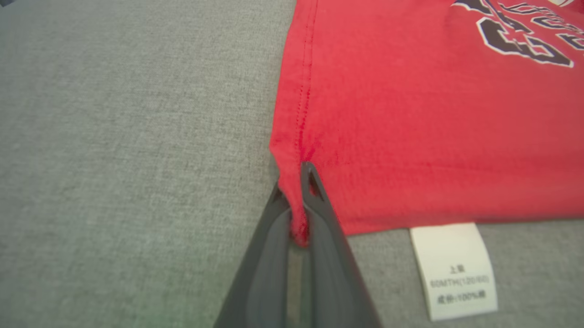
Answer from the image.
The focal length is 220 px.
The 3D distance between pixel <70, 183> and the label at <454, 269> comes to 160 mm.
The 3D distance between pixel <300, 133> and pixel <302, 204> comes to 39 mm.
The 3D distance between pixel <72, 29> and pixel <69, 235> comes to 170 mm.
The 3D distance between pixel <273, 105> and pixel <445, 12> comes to 173 mm.
